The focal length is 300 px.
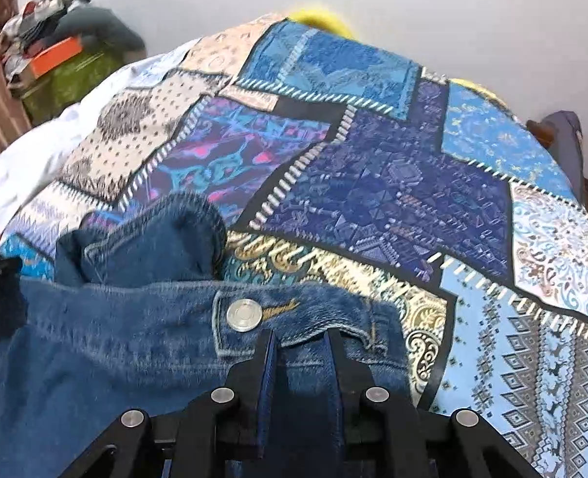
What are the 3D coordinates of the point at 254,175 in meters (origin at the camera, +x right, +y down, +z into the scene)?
(-0.037, -0.061, 0.279)

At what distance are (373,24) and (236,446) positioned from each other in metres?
1.278

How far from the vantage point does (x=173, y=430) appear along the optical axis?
2.39 inches

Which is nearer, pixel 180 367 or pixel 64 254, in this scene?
pixel 180 367

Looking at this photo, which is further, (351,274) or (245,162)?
(245,162)

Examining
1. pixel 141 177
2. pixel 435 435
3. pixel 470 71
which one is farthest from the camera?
pixel 470 71

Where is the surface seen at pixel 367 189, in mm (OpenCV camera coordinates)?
(59, -41, 237)

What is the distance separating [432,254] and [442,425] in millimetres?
149

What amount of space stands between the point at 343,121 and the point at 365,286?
260 mm

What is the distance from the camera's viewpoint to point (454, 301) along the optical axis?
168 mm

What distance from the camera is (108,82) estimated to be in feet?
1.726

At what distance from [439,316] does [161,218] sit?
6.72 inches

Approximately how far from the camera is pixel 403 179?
0.249 m

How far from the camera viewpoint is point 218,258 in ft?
0.580

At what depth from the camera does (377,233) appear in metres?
0.203

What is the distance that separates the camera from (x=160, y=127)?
375mm

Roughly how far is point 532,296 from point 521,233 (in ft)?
0.220

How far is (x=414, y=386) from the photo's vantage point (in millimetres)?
139

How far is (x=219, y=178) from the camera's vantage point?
30.7 centimetres

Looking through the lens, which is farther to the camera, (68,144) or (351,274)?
(68,144)

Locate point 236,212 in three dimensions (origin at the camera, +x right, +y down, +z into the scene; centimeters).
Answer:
(-4.7, -2.2, 24.1)

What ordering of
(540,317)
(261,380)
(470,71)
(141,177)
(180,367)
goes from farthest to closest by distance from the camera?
(470,71), (141,177), (540,317), (180,367), (261,380)

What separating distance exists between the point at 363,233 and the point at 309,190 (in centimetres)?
6.5
